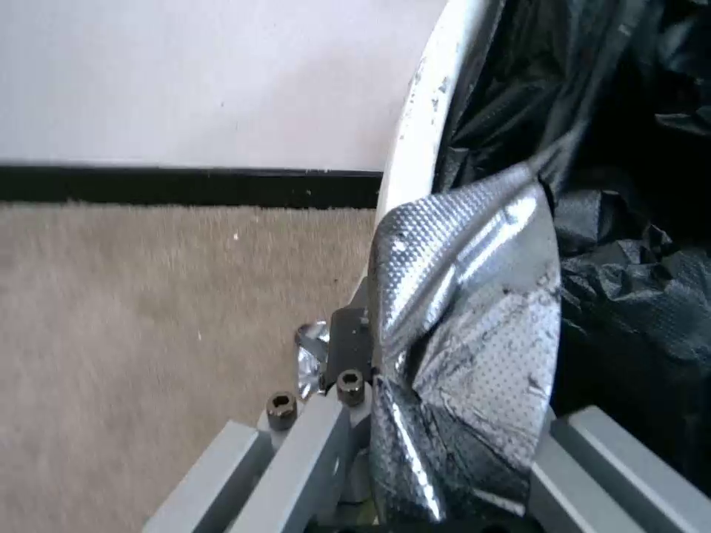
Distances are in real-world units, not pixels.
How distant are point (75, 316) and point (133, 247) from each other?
9.5 cm

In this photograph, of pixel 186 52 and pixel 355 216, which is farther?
pixel 355 216

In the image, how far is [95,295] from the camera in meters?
0.463

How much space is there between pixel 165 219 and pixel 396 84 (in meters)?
0.361

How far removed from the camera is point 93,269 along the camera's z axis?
478 mm

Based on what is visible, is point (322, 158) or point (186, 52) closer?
point (186, 52)

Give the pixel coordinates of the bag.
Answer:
[464, 349]

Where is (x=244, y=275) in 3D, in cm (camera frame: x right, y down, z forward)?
(-15.5, 0.5, 50.6)

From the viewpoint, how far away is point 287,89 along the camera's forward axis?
469 millimetres

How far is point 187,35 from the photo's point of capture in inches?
16.31

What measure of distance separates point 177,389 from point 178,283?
115 mm

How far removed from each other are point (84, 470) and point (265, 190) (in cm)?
33.5

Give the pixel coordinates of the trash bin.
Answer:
(418, 126)

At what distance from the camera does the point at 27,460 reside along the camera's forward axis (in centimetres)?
37.2

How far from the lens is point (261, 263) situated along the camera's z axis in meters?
0.519

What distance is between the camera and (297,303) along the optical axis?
0.494m

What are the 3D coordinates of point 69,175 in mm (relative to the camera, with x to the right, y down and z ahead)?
(-386, -96, 485)

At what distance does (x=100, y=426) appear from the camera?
0.394 meters
